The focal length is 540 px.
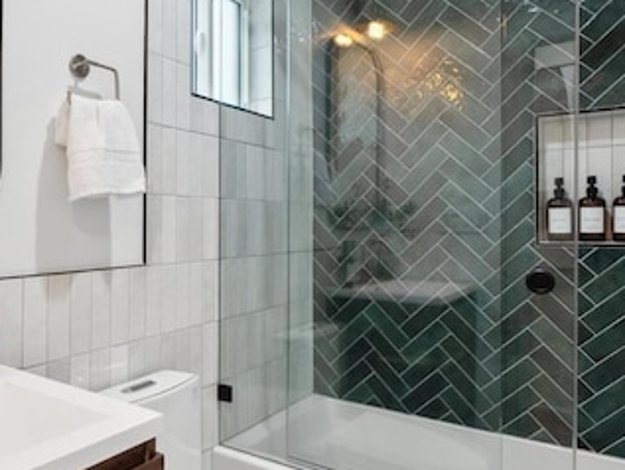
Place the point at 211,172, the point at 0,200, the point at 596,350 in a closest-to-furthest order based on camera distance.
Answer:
the point at 0,200 → the point at 211,172 → the point at 596,350

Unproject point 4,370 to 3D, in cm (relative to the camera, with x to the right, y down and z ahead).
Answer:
(-63, 28, 102)

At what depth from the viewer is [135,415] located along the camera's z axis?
85cm

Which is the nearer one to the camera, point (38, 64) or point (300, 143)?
point (38, 64)

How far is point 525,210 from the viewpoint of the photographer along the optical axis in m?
1.61

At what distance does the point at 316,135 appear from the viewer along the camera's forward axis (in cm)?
192

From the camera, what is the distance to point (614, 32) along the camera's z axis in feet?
7.03

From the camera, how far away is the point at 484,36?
1.63 m

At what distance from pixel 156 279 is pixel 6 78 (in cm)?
71

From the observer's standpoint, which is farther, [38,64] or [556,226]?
[556,226]

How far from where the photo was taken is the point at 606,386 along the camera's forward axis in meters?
2.16

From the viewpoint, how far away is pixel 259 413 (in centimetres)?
191

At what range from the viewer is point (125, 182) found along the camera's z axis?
129cm

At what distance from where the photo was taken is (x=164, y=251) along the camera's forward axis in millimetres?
1606

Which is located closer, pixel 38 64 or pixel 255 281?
pixel 38 64

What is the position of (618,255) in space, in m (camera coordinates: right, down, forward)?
(1.02, 0.07, 2.16)

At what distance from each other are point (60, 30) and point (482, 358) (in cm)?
144

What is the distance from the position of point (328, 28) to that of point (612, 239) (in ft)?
4.03

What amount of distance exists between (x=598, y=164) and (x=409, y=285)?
2.84 ft

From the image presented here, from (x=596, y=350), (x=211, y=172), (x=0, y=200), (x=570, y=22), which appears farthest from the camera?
(x=596, y=350)

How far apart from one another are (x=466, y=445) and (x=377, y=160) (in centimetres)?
88

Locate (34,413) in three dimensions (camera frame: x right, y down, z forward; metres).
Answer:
(-0.50, 0.32, 0.90)

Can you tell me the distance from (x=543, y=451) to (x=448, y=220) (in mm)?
648
